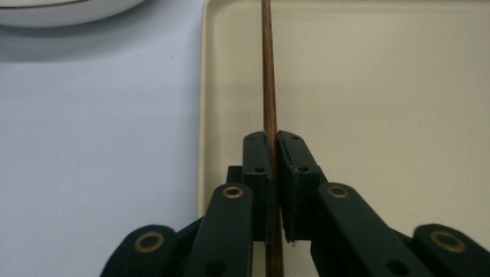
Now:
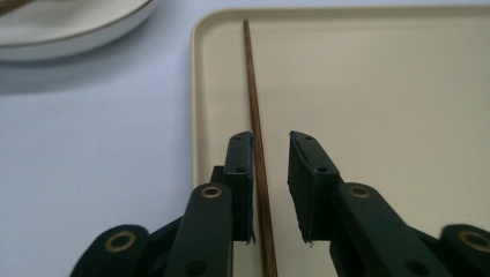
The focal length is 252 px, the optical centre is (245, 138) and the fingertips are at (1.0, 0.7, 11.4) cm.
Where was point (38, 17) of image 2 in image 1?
out of view
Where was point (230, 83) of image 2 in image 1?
[243, 73]
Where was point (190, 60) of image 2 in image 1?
[200, 39]
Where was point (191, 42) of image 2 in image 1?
[202, 15]
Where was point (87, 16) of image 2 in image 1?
out of view
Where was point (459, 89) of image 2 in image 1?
out of view
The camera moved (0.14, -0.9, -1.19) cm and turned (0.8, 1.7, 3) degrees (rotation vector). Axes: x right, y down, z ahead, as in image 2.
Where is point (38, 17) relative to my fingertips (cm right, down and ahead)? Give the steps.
Match in image 1: out of view, so can't triangulate
Estimated depth ≈ 19.4 cm
Right of the camera ≈ -16.1 cm
Down from the camera ≈ -9.4 cm
From the fingertips = (right, down, depth) − fingertips = (-16.1, -9.4, 19.4) − (1.0, 0.7, 11.4) = (-17.1, -10.1, 8.0) cm
Would closing now pinch that exact spot? no
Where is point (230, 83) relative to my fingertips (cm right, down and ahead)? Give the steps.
Match in image 1: (243, 73)
Lens distortion: small
Corrected for the turn = (243, 73) rotated by (-0.8, -1.7, -3) degrees = (232, 77)
Disparity in y = 77 − 83 = -6 px, too small to triangulate
Estimated depth ≈ 17.4 cm
Right of the camera = (x − centre x) × depth ÷ focal length = (230 − 245) × 17.4 ÷ 252 = -1.0 cm
Down from the camera = (y − centre y) × depth ÷ focal length = (83 − 138) × 17.4 ÷ 252 = -3.8 cm
From the fingertips = (right, down, depth) − fingertips = (-1.0, -3.8, 17.4) − (1.0, 0.7, 11.4) = (-2.0, -4.5, 6.0) cm
Would closing now pinch that exact spot? no
